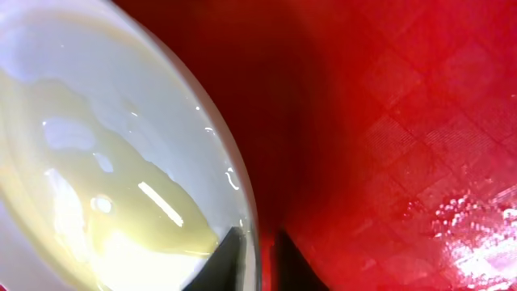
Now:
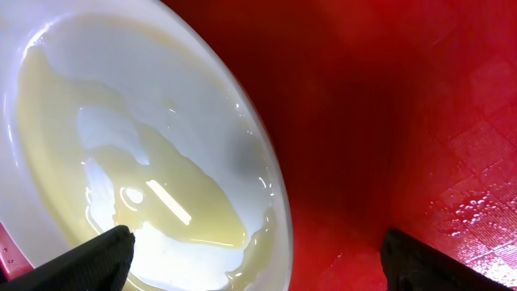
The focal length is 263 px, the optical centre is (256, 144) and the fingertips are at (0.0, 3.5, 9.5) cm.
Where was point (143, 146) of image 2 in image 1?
[106, 152]
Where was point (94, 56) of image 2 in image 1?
[47, 54]
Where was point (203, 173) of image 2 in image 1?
[169, 179]
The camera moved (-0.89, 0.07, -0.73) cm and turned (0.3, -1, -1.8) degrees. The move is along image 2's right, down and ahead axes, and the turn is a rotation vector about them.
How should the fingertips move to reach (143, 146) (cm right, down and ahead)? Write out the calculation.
Match in image 1: (106, 152)
Lens distortion: small
Corrected for the turn = (106, 152) rotated by (-0.3, 1, 1.8) degrees = (112, 149)
Parallax in x = 112 - 143 = -31 px
Pixels from centre = 112 - 256 = -144 px
Depth = (focal length * move right - pixels from centre * move ahead) / parallax = (263 * (-0.89) - (-144) * (-0.73)) / (-31) = (-234.07 - 105.12) / (-31) = -339.19 / (-31) = 10.9 cm
Right of the camera = (x - centre x) * depth / focal length = (143 - 256) * 10.9 / 263 = -4.7 cm
Down from the camera = (y - centre y) * depth / focal length = (146 - 144) * 10.9 / 263 = 0.1 cm
From the fingertips = (right, down, depth) - fingertips = (-4.7, 0.1, 10.9) - (0.0, 3.5, 9.5) = (-4.7, -3.4, 1.4) cm
Would closing now pinch that exact spot? no
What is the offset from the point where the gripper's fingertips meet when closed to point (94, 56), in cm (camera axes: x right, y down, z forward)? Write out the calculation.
Match in image 1: (47, 54)
Lens distortion: small
Corrected for the turn = (47, 54) rotated by (-0.3, 1, 1.8) degrees = (58, 50)
Parallax in x = 58 - 94 = -36 px
Pixels from centre = 58 - 256 = -198 px
Depth = (focal length * move right - pixels from centre * move ahead) / parallax = (263 * (-0.89) - (-198) * (-0.73)) / (-36) = (-234.07 - 144.54) / (-36) = -378.61 / (-36) = 10.5 cm
Right of the camera = (x - centre x) * depth / focal length = (94 - 256) * 10.5 / 263 = -6.5 cm
Down from the camera = (y - centre y) * depth / focal length = (56 - 144) * 10.5 / 263 = -3.5 cm
From the fingertips = (right, down, depth) - fingertips = (-6.5, -3.5, 10.5) - (0.0, 3.5, 9.5) = (-6.5, -7.0, 1.0) cm
Would closing now pinch that exact spot? no
